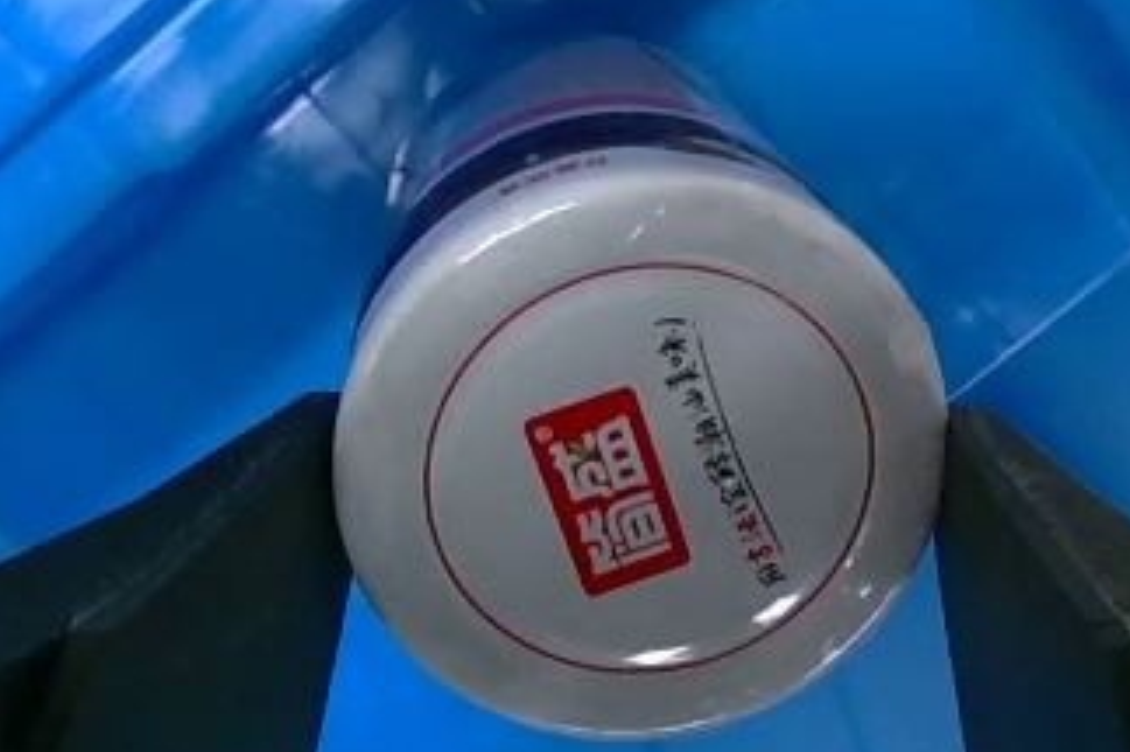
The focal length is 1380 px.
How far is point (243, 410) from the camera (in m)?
0.26
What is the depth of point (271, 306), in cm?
25.0
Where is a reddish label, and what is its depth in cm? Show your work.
Pixel: (606, 494)
Opposite edges: (577, 405), (639, 580)
Size in the image = sqrt((639 - 577)^2 + (580 - 405)^2) = 186 px
True size: about 1.9 cm
Distance = focal length * true size / size in the image = 1380 * 1.9 / 186 = 14.1 cm
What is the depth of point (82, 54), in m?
0.13
